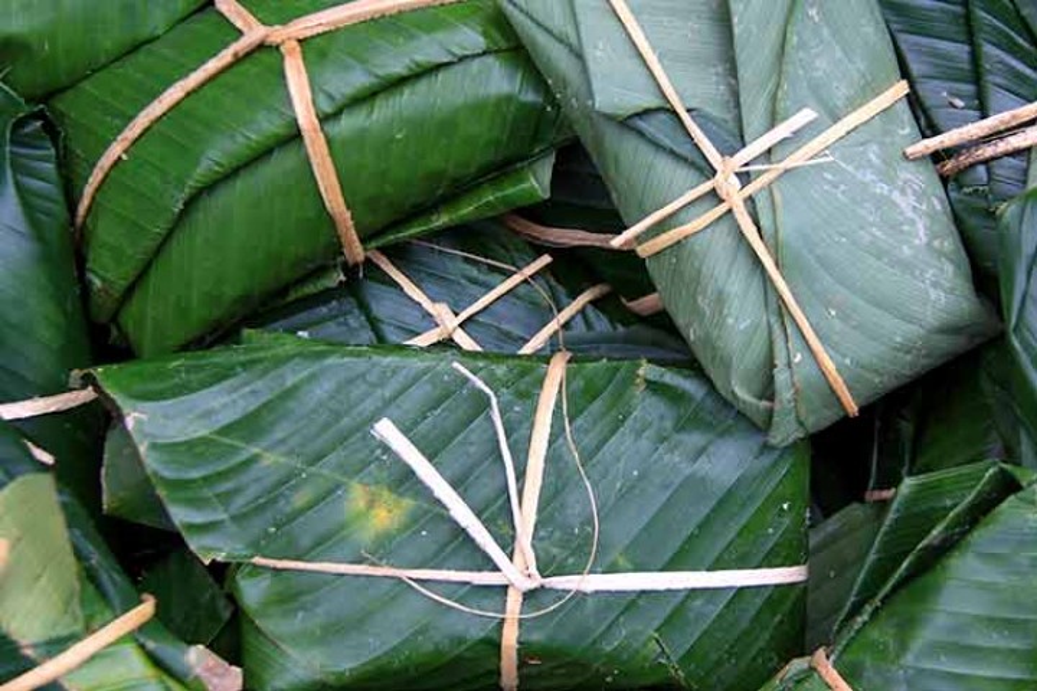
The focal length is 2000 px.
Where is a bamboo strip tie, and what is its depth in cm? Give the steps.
Location: (781, 167)
Edge pixels: (643, 256), (908, 87)
Span in the image = √((908 - 643)² + (256 - 87)²) = 314 px
True span ≈ 8.5 cm
Distance = focal length · true span / span in the image = 2000 · 8.5 / 314 = 54.1 cm
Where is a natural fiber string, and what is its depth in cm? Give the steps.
Location: (319, 150)
Edge pixels: (287, 41), (356, 265)
Span in the image = √((356 - 287)² + (265 - 41)²) = 234 px
True span ≈ 6.5 cm
Distance = focal length · true span / span in the image = 2000 · 6.5 / 234 = 55.6 cm
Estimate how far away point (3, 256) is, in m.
0.554
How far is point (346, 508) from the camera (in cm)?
53.0
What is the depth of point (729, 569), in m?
0.549
